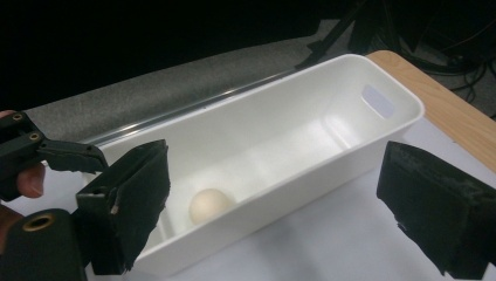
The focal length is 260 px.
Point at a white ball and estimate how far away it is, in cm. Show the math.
Location: (211, 201)
Opposite edges: (190, 214), (224, 193)
Size in the image = √((224 − 190)² + (214 − 193)²) = 40 px
Actual size ≈ 3.6 cm
Distance = focal length × actual size / size in the image = 260 × 3.6 / 40 = 23.4 cm
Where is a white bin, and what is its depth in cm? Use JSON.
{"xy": [276, 143], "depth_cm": 31.1}
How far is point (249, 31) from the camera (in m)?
1.192
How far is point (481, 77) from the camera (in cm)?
127.8
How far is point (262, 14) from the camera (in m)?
1.144
